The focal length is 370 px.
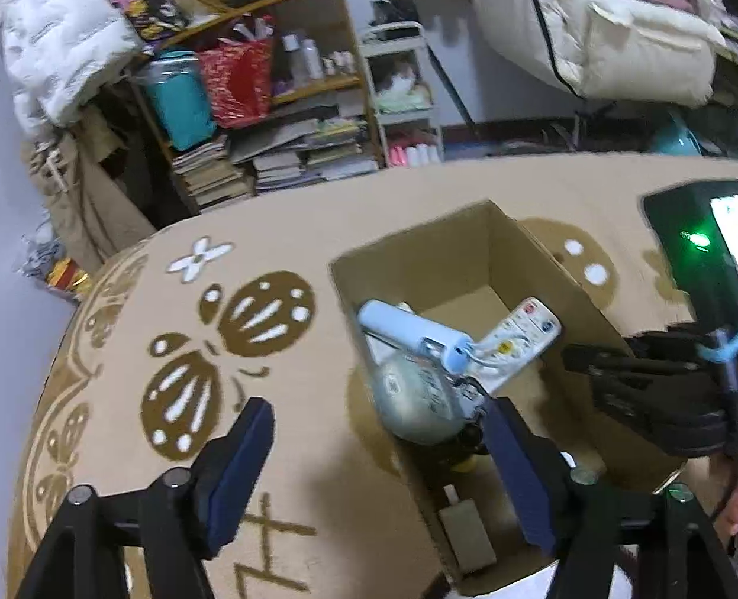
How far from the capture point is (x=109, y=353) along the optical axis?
1.365 ft

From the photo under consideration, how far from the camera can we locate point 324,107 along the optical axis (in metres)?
1.10

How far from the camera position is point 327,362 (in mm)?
349

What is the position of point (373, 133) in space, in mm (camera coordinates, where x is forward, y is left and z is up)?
(1113, -13, 544)

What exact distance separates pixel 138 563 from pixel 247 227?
46.9cm

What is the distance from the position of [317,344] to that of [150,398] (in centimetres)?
21.0

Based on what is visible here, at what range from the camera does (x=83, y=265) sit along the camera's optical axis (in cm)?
99.3

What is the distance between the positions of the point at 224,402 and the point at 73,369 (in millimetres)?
332

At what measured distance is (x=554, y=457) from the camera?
0.08 meters

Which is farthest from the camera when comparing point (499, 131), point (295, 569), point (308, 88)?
point (499, 131)

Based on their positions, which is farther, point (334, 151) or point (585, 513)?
point (334, 151)

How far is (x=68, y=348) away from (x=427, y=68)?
1412 millimetres

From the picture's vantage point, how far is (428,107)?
1.00 m

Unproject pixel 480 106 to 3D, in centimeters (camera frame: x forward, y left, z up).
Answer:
(130.2, -45.0, 79.9)

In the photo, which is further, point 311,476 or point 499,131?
point 499,131

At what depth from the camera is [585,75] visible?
1.987 ft

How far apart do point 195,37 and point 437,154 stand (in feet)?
2.98

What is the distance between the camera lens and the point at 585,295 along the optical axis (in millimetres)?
213

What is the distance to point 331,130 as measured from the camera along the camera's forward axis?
3.649ft

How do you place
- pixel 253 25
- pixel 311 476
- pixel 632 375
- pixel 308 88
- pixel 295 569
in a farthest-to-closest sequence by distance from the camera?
1. pixel 308 88
2. pixel 253 25
3. pixel 311 476
4. pixel 295 569
5. pixel 632 375

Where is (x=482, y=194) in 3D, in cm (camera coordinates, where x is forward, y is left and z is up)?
(47.6, -15.6, 14.7)

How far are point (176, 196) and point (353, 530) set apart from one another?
132.9cm

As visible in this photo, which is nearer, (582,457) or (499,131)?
(582,457)
